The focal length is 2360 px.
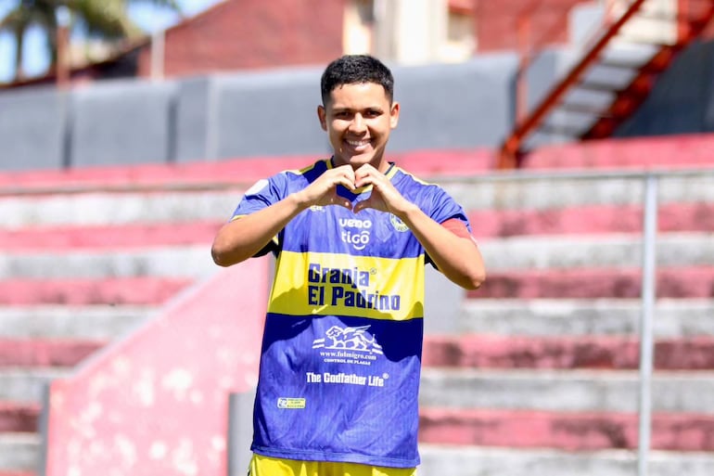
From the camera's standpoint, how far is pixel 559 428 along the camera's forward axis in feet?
46.9

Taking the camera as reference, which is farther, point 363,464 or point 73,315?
point 73,315

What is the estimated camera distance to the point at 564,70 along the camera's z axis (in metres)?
24.4

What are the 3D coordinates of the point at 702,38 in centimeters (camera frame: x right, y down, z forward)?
(340, -196, 2327)

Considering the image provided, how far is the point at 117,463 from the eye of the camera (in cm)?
1329

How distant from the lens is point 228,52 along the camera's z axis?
48375 millimetres

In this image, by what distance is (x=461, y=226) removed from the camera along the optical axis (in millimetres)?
6906

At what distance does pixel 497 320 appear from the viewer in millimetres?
16203

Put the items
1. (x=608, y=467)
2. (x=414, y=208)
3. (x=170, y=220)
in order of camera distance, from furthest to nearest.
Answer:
(x=170, y=220), (x=608, y=467), (x=414, y=208)

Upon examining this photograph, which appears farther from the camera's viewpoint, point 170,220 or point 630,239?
point 170,220

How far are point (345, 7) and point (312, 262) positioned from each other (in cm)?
4178

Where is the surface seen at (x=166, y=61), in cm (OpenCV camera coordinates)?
(-407, -376, 5044)

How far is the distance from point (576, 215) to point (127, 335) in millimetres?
5650

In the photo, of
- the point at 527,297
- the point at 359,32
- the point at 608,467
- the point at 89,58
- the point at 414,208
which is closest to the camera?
the point at 414,208

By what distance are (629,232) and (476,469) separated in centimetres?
407

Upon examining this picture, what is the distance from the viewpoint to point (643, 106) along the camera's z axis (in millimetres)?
24094

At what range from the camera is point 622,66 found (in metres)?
24.0

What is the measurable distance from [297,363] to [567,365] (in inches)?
332

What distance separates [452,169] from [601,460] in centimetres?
1085

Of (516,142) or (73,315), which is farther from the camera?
(516,142)

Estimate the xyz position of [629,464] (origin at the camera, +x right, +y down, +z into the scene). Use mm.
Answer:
(1542, 1282, 13391)

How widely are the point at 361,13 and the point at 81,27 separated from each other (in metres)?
25.2

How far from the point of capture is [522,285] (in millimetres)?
16859
